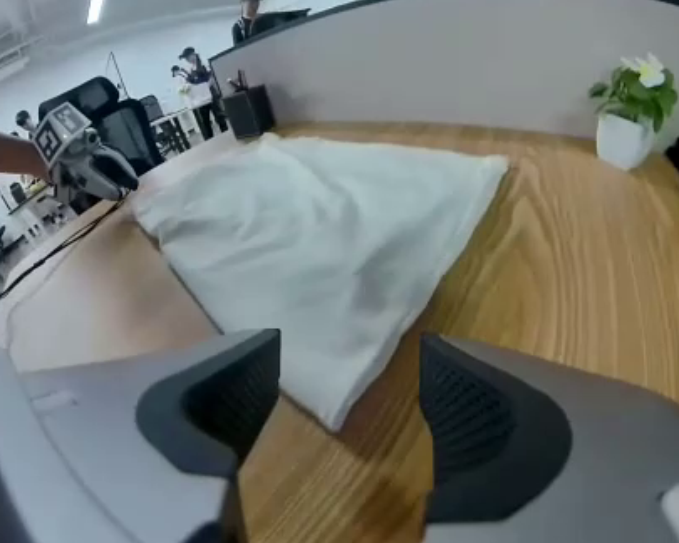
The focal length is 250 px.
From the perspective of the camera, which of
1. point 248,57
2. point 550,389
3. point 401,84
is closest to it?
point 550,389

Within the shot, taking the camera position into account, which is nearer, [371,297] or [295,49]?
[371,297]

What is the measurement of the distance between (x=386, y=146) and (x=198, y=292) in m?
0.315

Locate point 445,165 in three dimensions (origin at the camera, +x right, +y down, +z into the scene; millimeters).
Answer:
(134, -129, 283)

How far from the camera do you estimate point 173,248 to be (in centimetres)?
27.1

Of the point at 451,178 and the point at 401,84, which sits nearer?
the point at 451,178

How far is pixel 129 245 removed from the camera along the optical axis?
306mm

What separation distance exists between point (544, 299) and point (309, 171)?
0.972 feet

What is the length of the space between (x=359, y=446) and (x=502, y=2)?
1.722 feet

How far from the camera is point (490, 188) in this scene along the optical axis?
9.10 inches

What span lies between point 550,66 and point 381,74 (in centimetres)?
30.3

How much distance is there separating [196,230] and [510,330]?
324 mm

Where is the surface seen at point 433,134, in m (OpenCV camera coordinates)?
(0.159, -0.224, 0.367)

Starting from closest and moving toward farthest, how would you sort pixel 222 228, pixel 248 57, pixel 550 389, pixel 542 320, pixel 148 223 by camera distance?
pixel 550 389 → pixel 542 320 → pixel 222 228 → pixel 148 223 → pixel 248 57

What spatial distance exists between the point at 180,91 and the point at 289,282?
3851mm

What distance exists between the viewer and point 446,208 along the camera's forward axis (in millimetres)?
214

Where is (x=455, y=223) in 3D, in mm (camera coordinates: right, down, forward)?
(97, -37, 198)

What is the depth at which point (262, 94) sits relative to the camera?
54.1 centimetres

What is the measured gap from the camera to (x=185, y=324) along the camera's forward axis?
0.195 metres

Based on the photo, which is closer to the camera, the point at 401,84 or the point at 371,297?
the point at 371,297

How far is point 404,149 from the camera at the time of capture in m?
0.329

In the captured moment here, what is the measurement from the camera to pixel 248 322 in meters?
0.181

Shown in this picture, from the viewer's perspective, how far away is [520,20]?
0.662 ft
